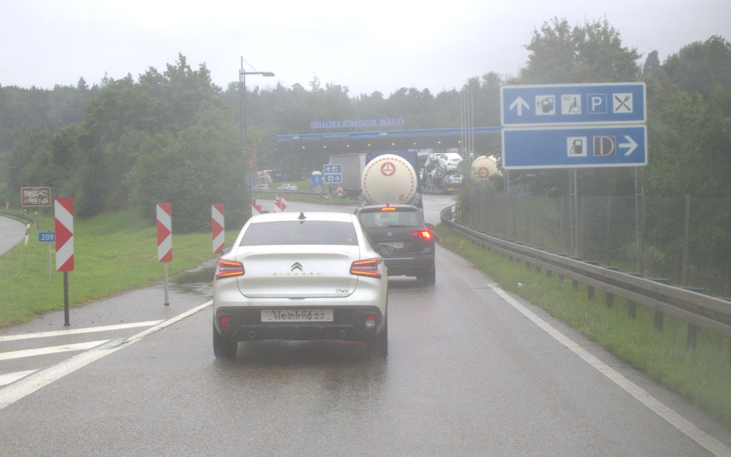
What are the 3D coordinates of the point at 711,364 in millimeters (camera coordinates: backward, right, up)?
(-13804, 3244, -1271)

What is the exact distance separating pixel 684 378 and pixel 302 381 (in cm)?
346

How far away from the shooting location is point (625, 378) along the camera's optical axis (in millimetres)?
13503

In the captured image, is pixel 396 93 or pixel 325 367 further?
pixel 396 93

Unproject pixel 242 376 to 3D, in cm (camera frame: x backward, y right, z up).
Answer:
(-1363, -114, -137)

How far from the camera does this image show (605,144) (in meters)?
45.5

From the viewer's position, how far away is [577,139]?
45.5 meters

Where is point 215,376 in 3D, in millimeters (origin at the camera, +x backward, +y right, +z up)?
(-13733, -1411, -1380)

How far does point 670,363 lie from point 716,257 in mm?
6716

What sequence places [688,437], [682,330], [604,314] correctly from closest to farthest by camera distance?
[688,437] < [682,330] < [604,314]

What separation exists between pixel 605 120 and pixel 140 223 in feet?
90.4

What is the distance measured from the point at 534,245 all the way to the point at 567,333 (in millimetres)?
14849

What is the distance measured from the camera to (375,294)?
45.4ft

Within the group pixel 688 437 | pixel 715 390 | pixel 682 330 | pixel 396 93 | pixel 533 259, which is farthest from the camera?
pixel 396 93

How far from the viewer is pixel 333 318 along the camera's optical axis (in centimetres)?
1369

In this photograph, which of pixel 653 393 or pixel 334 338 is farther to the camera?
pixel 334 338

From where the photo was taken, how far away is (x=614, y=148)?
45.5 m

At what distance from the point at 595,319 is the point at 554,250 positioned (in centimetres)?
1155

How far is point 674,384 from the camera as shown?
12858mm

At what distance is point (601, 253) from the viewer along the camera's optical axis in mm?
26158

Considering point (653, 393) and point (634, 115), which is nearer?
point (653, 393)

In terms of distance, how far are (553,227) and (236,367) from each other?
65.7 ft

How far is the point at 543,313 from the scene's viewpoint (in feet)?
70.5
